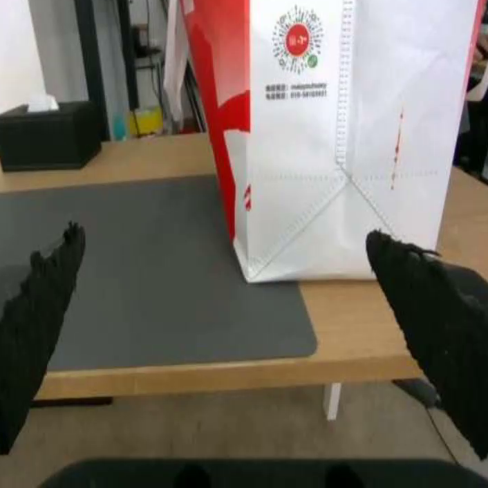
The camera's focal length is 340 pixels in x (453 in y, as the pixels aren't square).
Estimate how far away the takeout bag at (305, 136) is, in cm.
35.2
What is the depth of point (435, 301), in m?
0.090
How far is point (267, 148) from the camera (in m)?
0.351
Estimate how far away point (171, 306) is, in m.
0.397
